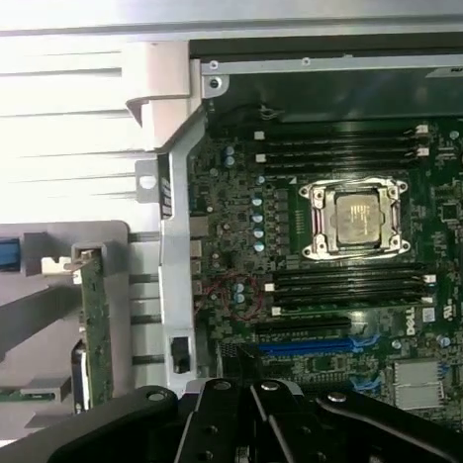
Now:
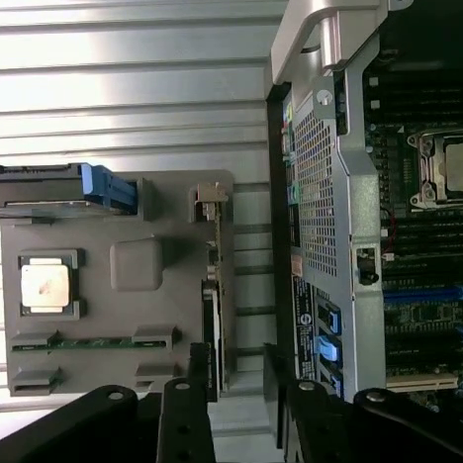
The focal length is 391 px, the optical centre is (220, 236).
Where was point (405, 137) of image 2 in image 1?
[297, 188]
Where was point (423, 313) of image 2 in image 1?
[317, 364]
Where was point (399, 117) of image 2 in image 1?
[290, 168]
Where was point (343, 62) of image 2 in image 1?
[162, 148]
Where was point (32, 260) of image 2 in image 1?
out of view
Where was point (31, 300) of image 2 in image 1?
out of view
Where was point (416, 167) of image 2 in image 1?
[309, 219]
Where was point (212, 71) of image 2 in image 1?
[107, 121]
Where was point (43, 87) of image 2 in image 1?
out of view
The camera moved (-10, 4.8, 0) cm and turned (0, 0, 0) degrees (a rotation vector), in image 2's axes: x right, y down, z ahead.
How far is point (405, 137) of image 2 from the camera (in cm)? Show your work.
Match in image 1: (297, 188)
Lens distortion: small
With the camera's turn undone = (297, 188) rotated by (0, 0, 0) degrees = (297, 188)
Parallax in x = 297 - 405 = -108 px
Pixels from centre = 297 - 220 = 77 px
Depth = (focal length * move right - pixels from centre * move ahead) / parallax = (391 * (-10) - 77 * 0) / (-108) = (-3910 - 0) / (-108) = -3910 / (-108) = 36.2 cm
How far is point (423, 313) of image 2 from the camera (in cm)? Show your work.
Match in image 1: (317, 364)
Lens distortion: small
With the camera's turn undone = (317, 364) rotated by (0, 0, 0) degrees = (317, 364)
Parallax in x = 317 - 423 = -106 px
Pixels from centre = 317 - 220 = 97 px
Depth = (focal length * move right - pixels from centre * move ahead) / parallax = (391 * (-10) - 97 * 0) / (-106) = (-3910 - 0) / (-106) = -3910 / (-106) = 36.9 cm
